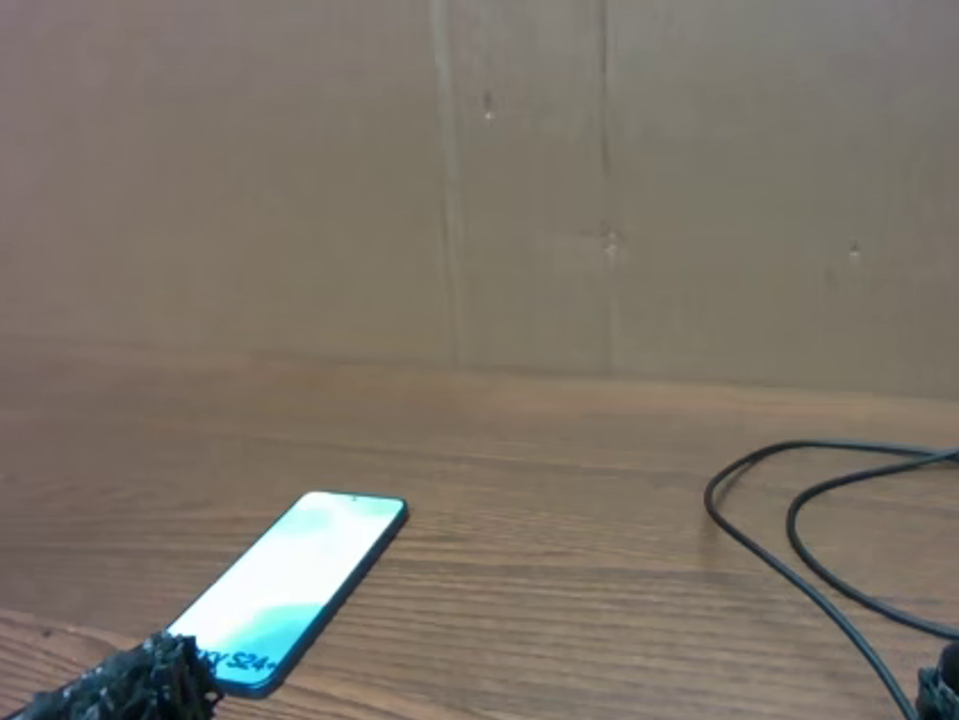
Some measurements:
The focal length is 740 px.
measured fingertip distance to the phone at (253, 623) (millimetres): 329
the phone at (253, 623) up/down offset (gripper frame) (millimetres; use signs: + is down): 182
